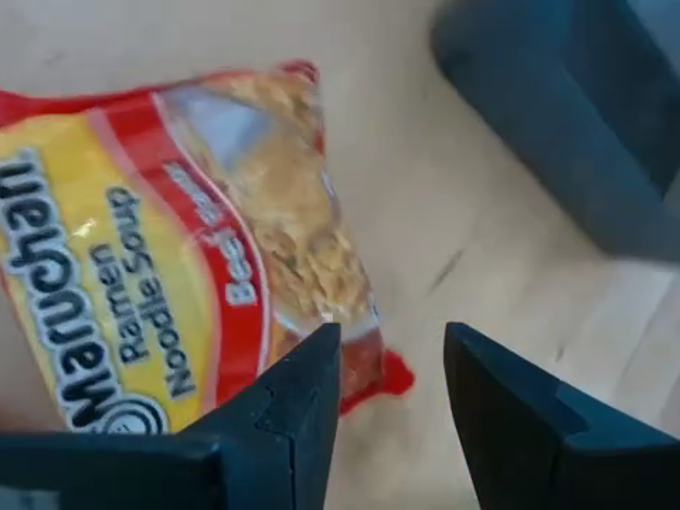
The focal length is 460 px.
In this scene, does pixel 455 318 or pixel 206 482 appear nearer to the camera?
pixel 206 482

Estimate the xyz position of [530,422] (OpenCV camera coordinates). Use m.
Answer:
(0.027, 0.024, 0.064)

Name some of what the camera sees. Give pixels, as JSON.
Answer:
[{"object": "red-and-yellow noodle packet", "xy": [160, 255]}]

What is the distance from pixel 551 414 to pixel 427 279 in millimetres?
154

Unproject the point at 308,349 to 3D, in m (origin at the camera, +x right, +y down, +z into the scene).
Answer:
(-0.006, 0.018, 0.088)

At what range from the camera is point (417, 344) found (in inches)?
8.44

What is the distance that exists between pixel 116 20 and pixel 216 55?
0.04 metres

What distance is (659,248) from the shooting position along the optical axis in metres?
0.28

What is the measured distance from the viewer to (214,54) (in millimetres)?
177

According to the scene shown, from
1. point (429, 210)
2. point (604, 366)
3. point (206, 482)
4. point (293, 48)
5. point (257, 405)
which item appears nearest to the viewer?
point (206, 482)

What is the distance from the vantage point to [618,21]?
25.8 cm

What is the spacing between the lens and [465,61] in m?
0.22

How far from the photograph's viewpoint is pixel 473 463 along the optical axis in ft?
0.28

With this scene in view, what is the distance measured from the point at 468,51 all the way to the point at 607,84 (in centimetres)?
9.5

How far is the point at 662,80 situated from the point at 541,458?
30.5 cm

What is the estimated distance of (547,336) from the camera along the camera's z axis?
24.9 cm

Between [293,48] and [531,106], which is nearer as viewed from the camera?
[293,48]

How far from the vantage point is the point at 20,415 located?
0.15 m
